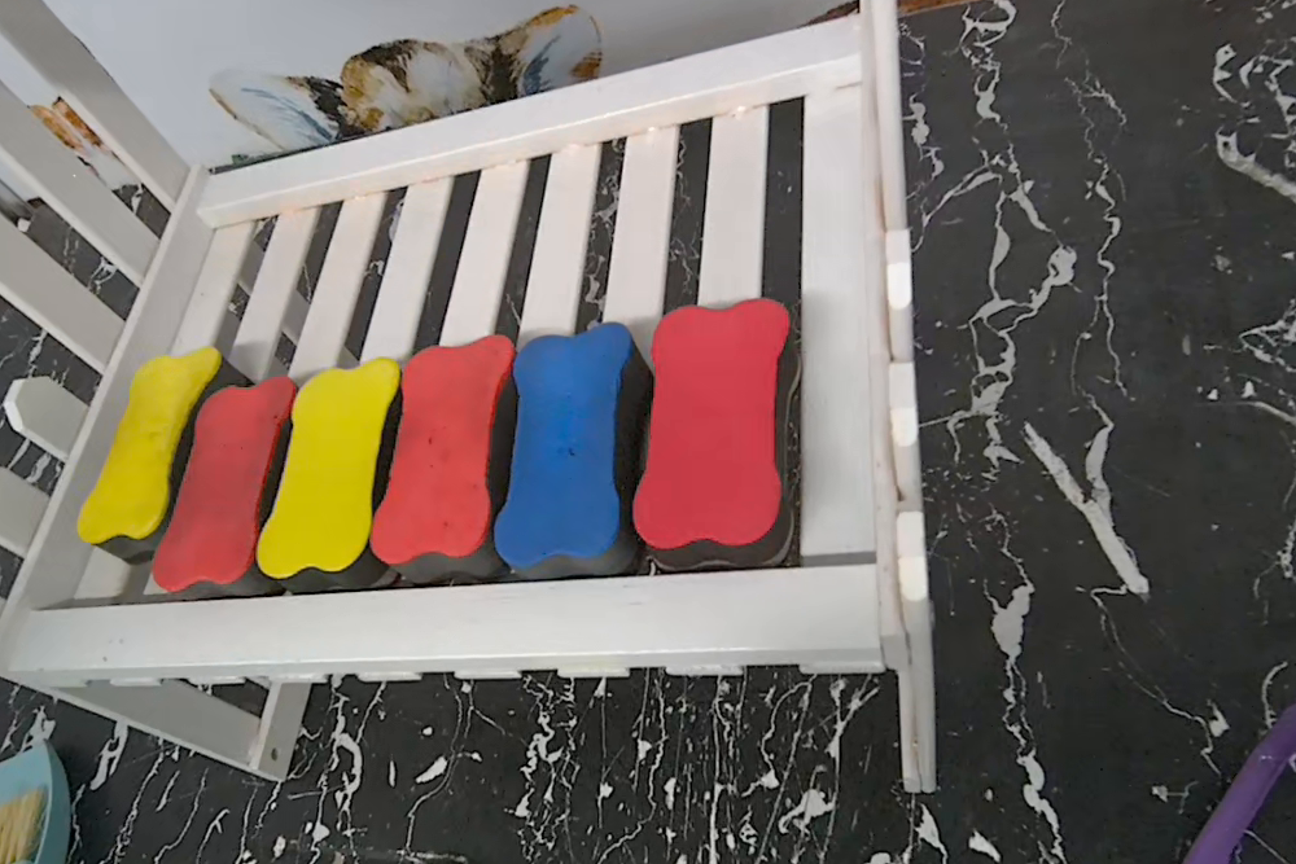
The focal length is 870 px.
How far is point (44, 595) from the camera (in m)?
0.295
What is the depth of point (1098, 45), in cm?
43.8
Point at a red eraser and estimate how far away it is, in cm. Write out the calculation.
Pixel: (230, 481)
Edges: (211, 589), (235, 387)
Span in pixels = √((235 − 211)² + (589 − 387)²) = 203 px
True span ≈ 6.7 cm
Distance = focal length × true span / span in pixels = 870 × 6.7 / 203 = 28.7 cm
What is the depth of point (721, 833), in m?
0.331
